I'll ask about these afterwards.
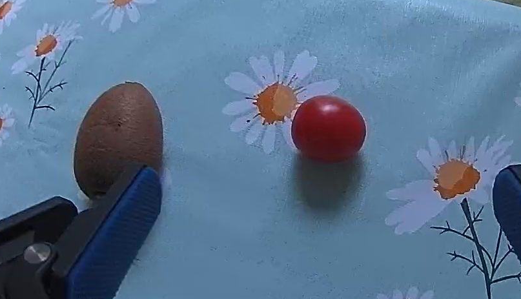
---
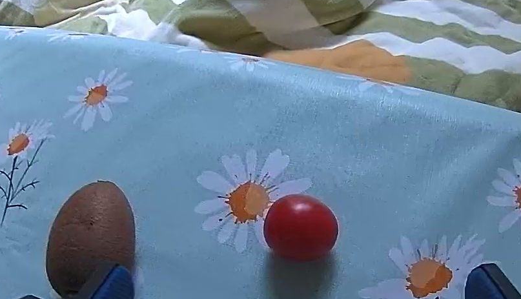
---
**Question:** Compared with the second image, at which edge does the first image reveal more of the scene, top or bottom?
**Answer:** Bottom

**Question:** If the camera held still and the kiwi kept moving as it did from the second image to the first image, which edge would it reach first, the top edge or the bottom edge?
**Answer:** The top edge

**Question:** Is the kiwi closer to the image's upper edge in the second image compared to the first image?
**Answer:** No

